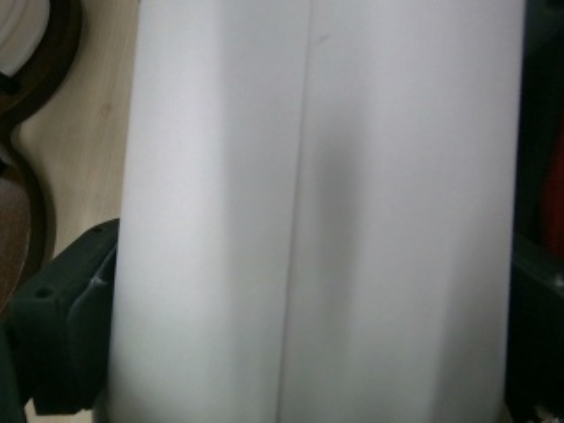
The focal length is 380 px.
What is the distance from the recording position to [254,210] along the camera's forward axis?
51 mm

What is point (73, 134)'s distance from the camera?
16.9 centimetres

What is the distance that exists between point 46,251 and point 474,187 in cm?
16.7

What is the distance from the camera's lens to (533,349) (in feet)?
0.21

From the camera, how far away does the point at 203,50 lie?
0.165ft

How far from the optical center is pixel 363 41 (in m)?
0.05

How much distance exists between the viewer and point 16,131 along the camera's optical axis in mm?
170

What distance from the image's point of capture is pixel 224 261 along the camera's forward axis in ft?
0.17

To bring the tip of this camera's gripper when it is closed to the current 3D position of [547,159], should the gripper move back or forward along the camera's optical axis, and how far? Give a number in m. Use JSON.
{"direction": "forward", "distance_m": 0.064}

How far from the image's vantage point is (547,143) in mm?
178

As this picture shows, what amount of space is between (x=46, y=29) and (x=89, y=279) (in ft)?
0.52

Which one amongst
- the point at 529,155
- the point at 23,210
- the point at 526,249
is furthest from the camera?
the point at 529,155

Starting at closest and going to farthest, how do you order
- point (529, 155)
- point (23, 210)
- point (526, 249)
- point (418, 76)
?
1. point (418, 76)
2. point (526, 249)
3. point (23, 210)
4. point (529, 155)

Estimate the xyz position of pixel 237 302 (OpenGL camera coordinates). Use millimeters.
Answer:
(-6, -12, -52)

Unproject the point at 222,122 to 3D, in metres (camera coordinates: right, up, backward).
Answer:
(-0.008, 0.012, -0.051)

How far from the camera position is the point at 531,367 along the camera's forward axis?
65 millimetres

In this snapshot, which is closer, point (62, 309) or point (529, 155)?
point (62, 309)

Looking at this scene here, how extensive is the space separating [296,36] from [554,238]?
0.555 ft

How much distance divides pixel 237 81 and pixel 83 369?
0.177 ft

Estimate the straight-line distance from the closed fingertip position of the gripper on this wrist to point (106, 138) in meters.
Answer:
0.11

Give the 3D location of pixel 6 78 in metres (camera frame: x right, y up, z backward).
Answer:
(-0.119, 0.057, -0.156)

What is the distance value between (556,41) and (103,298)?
0.23m

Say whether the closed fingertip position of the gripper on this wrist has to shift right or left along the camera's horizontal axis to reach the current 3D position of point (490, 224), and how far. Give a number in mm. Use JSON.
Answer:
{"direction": "right", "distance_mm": 28}

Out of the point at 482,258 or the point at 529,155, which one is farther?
the point at 529,155

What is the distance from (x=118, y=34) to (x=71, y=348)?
0.548ft

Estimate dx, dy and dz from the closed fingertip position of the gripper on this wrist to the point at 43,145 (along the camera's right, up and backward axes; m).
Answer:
(-0.112, 0.038, -0.055)
